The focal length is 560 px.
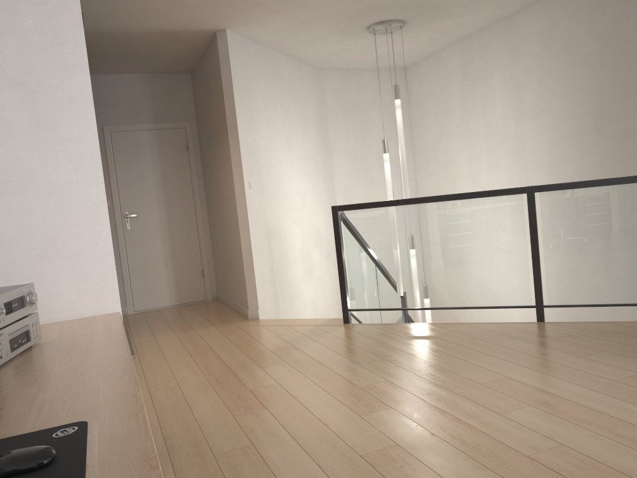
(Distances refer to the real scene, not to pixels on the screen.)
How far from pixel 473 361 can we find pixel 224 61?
137 inches

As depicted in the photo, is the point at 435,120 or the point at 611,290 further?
the point at 435,120

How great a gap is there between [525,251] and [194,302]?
3.97 meters

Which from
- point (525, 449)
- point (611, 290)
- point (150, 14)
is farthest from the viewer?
point (150, 14)

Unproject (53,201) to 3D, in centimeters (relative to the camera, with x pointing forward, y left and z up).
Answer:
(194, 91, 13)

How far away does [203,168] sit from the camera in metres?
6.57

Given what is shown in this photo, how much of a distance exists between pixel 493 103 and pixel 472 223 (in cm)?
237

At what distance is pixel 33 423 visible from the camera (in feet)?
3.15

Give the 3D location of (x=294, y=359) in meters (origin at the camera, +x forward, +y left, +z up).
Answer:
(3.85, 0.17, -0.83)

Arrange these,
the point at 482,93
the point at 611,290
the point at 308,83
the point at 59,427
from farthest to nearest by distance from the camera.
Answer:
1. the point at 308,83
2. the point at 482,93
3. the point at 611,290
4. the point at 59,427

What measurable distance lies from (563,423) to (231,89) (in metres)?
3.96

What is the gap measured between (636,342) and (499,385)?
1.10m

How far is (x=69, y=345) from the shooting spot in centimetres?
156

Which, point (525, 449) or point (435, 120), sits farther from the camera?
point (435, 120)

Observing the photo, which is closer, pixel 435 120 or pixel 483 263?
pixel 483 263

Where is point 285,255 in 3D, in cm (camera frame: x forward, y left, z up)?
(589, 35, -17)

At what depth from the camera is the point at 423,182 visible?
758 centimetres

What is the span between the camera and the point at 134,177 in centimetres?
638

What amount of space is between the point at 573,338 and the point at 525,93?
292 centimetres

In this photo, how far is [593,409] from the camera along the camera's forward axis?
2540mm

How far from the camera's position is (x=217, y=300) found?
6.66m

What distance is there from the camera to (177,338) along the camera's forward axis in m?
4.88

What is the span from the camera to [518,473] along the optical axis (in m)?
2.06
